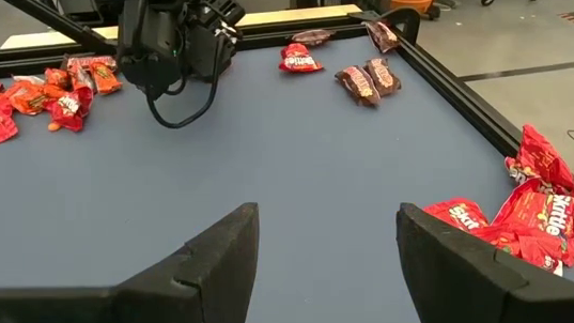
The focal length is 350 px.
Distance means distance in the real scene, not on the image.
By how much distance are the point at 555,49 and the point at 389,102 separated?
110.16 inches

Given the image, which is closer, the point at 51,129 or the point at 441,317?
the point at 441,317

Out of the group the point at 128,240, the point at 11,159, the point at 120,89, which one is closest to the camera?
the point at 128,240

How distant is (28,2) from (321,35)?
0.46 meters

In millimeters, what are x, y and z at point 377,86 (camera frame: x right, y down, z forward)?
(137, -114, 514)

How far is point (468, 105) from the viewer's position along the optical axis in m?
0.47

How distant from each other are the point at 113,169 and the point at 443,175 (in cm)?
38.3

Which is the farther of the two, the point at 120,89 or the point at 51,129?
the point at 120,89

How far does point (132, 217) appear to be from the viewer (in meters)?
0.36

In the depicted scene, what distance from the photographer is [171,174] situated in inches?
15.84

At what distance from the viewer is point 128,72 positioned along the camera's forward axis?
0.35 m

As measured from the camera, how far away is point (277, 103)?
1.661ft

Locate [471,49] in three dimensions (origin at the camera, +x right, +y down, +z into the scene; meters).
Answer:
(1.377, -0.831, 2.495)

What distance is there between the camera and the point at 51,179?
0.40 meters

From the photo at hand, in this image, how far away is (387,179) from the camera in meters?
0.39

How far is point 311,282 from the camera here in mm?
300

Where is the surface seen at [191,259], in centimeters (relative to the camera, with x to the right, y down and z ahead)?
(-1.9, 1.9, 6.8)

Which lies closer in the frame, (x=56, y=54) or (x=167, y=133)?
(x=167, y=133)

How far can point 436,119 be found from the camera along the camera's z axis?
1.542 feet

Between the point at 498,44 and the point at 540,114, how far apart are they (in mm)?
931

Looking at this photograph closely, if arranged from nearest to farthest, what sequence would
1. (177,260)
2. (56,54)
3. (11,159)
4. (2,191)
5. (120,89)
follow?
(177,260) < (2,191) < (11,159) < (120,89) < (56,54)

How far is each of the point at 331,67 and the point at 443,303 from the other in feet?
1.77

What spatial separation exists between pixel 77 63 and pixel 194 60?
0.25m
